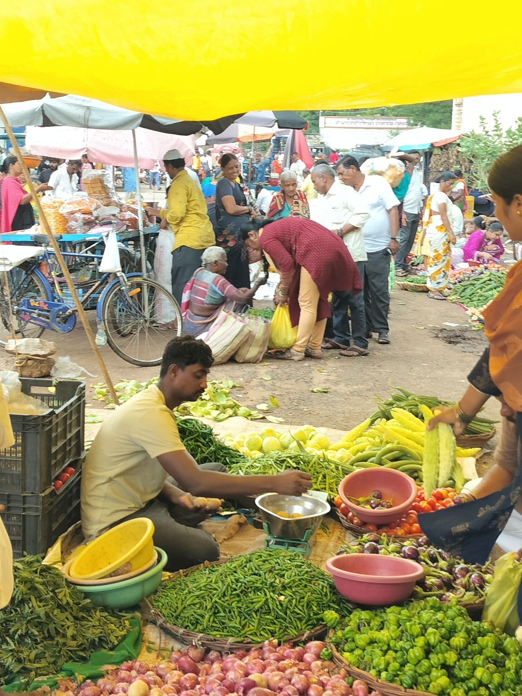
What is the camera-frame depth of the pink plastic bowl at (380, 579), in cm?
336.3
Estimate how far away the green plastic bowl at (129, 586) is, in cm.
343.9
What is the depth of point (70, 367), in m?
4.828
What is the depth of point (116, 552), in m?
3.635
